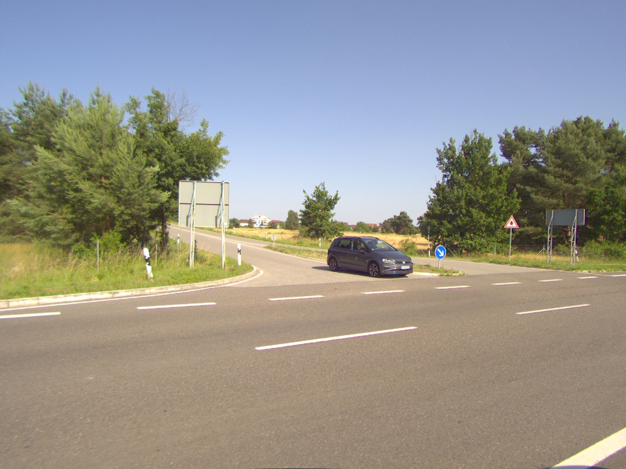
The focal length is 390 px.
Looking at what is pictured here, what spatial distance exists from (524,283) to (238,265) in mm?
10787

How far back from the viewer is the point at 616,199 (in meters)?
35.9

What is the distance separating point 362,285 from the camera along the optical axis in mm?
12044

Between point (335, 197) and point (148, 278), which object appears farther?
point (335, 197)

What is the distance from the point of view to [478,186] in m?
35.0

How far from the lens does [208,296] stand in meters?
9.32

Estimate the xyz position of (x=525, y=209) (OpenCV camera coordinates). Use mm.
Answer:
(26653, -3025, 49579)

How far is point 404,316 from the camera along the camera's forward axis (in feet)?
24.8

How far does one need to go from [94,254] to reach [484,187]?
3165 centimetres

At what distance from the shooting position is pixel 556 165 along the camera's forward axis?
134 feet

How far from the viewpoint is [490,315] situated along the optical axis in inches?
303

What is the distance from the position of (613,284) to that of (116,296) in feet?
52.6

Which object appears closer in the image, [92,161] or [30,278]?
[30,278]

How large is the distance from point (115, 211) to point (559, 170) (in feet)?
140

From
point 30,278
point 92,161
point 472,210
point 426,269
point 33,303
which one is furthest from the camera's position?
point 472,210

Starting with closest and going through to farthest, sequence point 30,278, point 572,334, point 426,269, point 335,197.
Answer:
point 572,334 < point 30,278 < point 426,269 < point 335,197

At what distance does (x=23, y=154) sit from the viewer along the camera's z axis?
29550 millimetres

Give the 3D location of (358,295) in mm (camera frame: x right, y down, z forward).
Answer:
(1172, 1524, 10061)

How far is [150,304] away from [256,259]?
14.1 meters

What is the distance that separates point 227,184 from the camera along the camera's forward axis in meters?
15.3

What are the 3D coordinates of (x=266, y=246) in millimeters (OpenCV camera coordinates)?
(-4063, 969, 33079)

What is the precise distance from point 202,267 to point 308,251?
43.8 ft

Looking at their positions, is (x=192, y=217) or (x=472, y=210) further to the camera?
(x=472, y=210)
